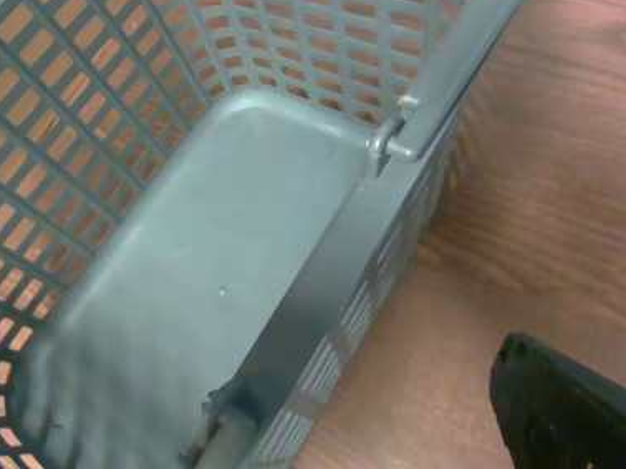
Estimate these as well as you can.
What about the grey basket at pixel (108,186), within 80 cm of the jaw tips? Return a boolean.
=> True
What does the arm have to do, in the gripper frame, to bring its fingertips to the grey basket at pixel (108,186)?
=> 11.0 cm left, 14.3 cm down, 34.0 cm forward
